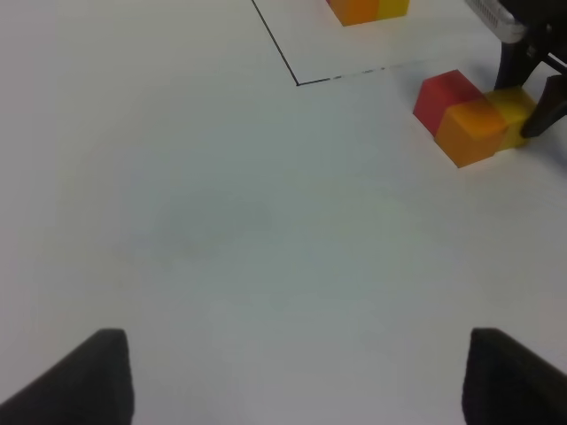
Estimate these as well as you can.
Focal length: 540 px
Question: Quick one: fingertip distance to the cubes located at (469, 132)?
1. 36.7 cm
2. 153.7 cm
3. 75.1 cm
Answer: 1

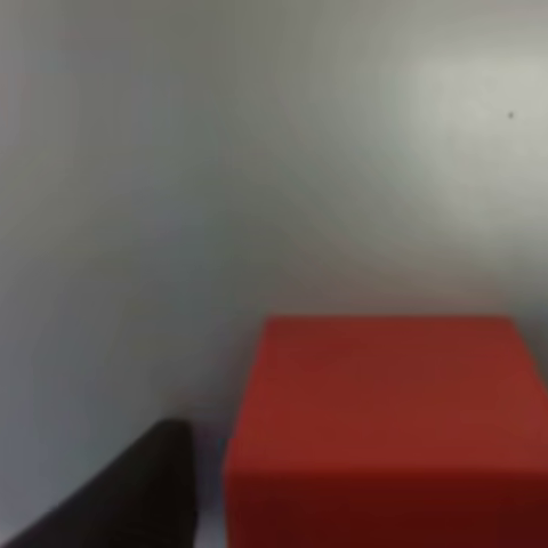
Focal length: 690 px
Question: Quick one: fingertip distance to the small plain red cube located at (401, 422)?
1. 3.9 cm
2. 2.6 cm
3. 1.7 cm
Answer: 1

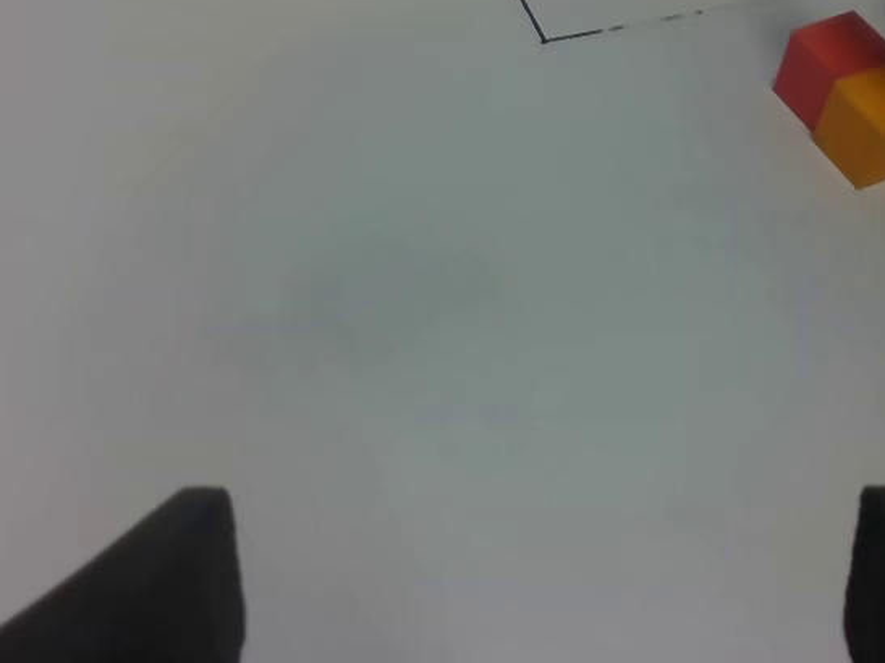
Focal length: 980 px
Question: Quick one: fingertip distance to the red block located at (830, 63)?
1. 10.7 cm
2. 40.1 cm
3. 5.5 cm
4. 20.7 cm
Answer: 2

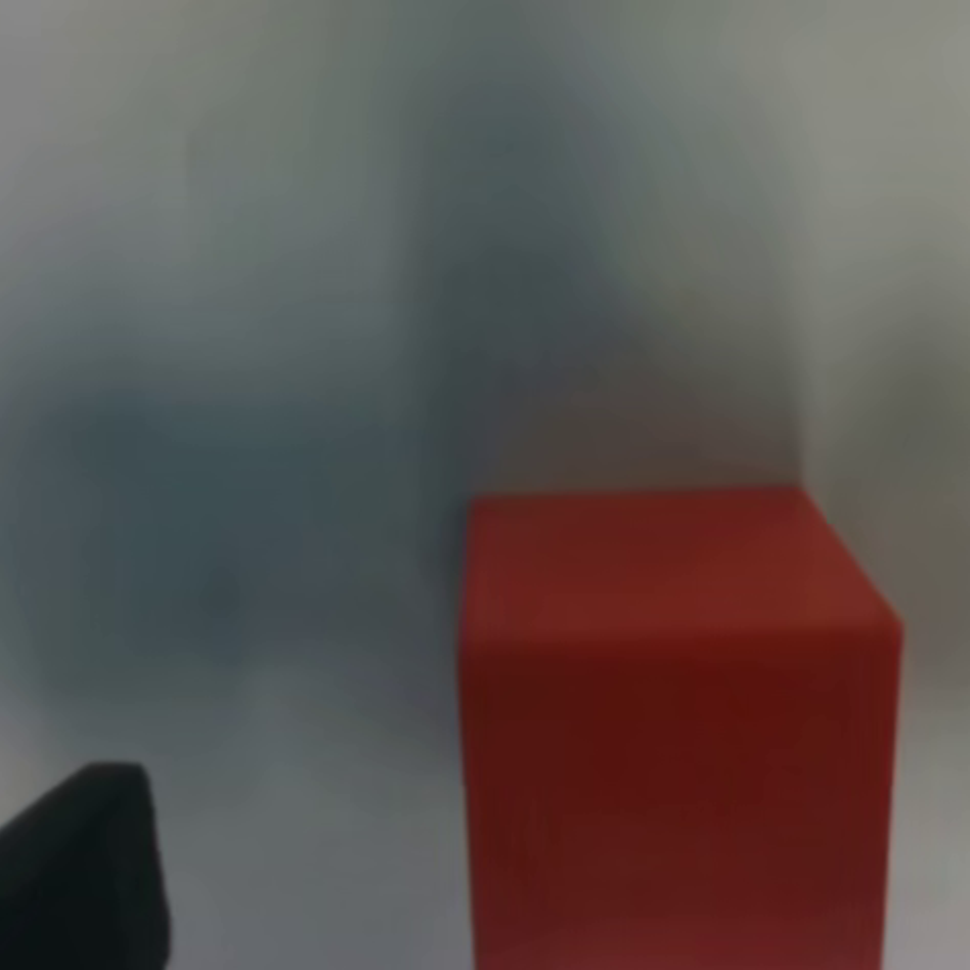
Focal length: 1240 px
Question: Quick one: fingertip distance to the red block located at (680, 719)?
Answer: 1.3 cm

